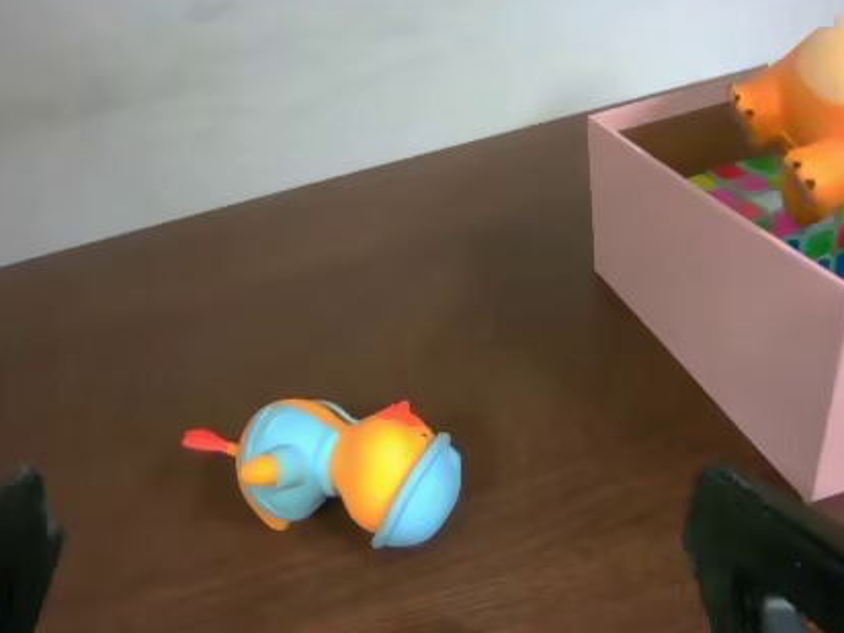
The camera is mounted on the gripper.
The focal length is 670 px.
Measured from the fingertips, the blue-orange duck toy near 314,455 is 19 cm away.
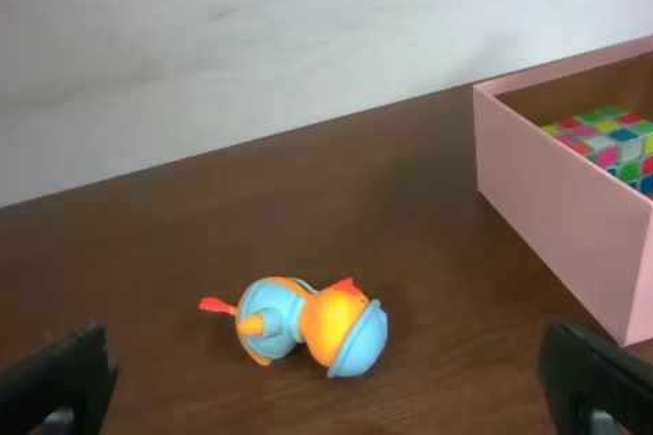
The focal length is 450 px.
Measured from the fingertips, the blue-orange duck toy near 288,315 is 19 cm away.
